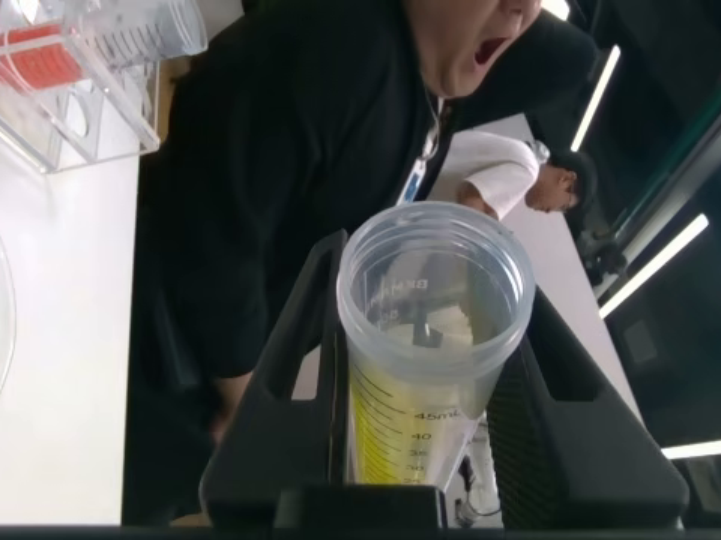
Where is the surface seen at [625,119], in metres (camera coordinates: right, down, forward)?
(2.127, -1.210, 3.839)

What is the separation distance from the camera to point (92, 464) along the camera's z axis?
0.280m

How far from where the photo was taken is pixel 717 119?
2754 mm

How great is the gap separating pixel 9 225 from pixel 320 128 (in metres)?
0.356

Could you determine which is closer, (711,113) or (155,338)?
(155,338)

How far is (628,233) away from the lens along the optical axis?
11.743 feet

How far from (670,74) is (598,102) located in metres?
0.748

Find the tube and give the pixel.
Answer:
(413, 405)

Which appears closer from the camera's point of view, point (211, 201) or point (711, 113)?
point (211, 201)

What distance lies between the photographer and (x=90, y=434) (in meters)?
0.284

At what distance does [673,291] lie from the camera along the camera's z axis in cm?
348.7

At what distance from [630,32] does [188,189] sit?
13.707 feet

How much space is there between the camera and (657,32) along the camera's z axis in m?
3.396

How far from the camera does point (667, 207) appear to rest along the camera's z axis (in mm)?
3299

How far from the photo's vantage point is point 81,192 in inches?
13.03

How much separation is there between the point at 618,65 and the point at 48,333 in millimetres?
4542

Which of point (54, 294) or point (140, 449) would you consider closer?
point (54, 294)

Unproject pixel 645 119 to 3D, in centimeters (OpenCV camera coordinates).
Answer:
(216.2, -114.5, 362.7)
